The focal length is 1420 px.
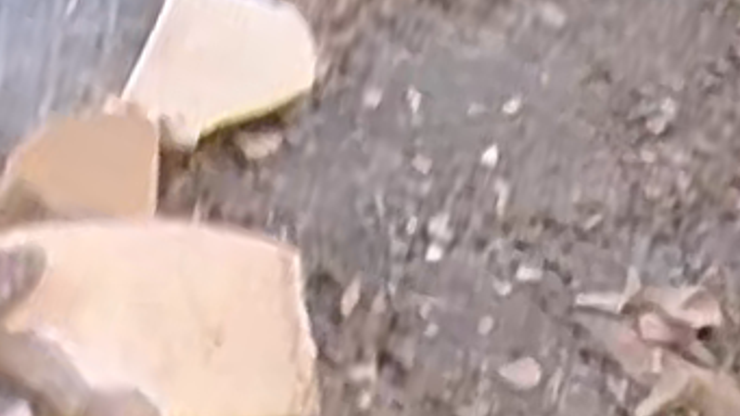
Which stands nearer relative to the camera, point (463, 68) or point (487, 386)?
point (487, 386)

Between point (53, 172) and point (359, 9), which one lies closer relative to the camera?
point (53, 172)

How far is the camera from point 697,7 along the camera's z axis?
2.015ft

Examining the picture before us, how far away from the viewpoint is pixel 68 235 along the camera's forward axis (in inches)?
20.94

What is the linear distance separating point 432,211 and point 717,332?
119mm

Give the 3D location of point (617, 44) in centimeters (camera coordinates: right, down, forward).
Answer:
(10.4, -6.9, 60.3)

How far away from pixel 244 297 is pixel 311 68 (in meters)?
0.111

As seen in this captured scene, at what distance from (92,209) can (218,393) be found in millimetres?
90

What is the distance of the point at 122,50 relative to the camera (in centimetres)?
59.4

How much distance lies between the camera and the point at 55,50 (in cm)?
59.1

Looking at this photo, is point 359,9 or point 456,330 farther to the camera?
point 359,9

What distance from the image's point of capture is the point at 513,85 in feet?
1.947

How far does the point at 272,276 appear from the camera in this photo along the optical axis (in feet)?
1.730

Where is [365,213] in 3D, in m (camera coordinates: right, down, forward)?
(-0.002, 0.002, 0.563)

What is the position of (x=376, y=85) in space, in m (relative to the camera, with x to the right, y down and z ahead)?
(0.003, -0.050, 0.588)

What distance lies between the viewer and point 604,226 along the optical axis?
1.853 ft

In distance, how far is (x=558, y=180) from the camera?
572mm

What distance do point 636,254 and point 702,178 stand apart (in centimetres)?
4.6

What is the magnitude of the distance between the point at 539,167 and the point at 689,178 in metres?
0.061

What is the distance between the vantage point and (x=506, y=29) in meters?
0.608

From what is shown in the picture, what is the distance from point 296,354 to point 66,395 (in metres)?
0.084
